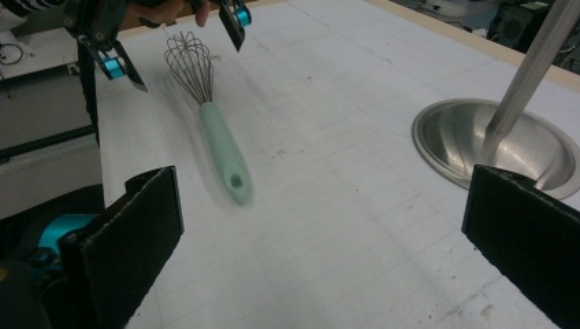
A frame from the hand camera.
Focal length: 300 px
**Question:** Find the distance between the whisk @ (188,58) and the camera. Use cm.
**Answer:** 45.6 centimeters

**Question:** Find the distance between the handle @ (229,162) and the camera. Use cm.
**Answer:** 26.2 centimeters

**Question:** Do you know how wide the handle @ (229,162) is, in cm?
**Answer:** 2.5 centimeters

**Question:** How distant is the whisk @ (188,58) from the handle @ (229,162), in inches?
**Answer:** 10.7 inches

